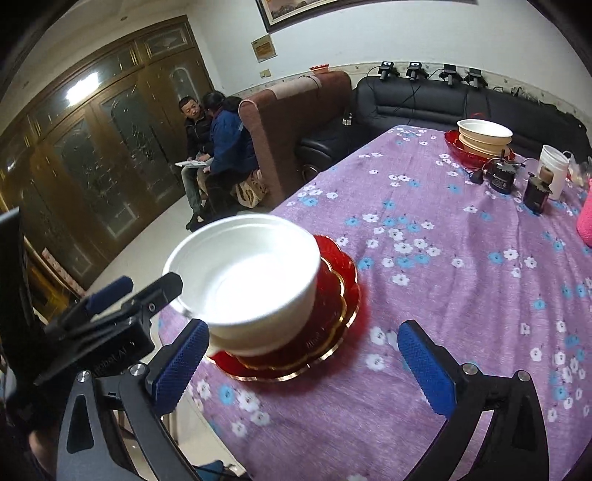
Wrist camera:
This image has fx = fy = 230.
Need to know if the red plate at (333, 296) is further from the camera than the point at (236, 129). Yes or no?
No.
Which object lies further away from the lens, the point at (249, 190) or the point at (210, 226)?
point at (249, 190)
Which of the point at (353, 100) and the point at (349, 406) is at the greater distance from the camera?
point at (353, 100)
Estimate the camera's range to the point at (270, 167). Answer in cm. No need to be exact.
144
